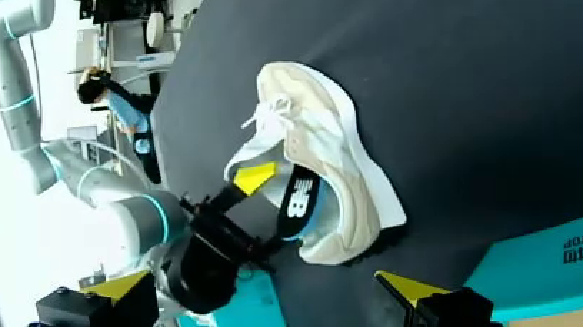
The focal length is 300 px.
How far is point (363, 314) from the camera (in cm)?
38.0
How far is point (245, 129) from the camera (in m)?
0.58
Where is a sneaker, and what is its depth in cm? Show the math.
Position in the image: (303, 119)
Opposite edges: (258, 106), (378, 231)
Span in pixels = √((378 − 258)² + (231 − 106)²) = 173 px
True span ≈ 19.7 cm
Depth = focal length × true span ÷ span in pixels = 300 × 19.7 ÷ 173 = 34.2 cm
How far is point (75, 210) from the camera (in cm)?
272.2
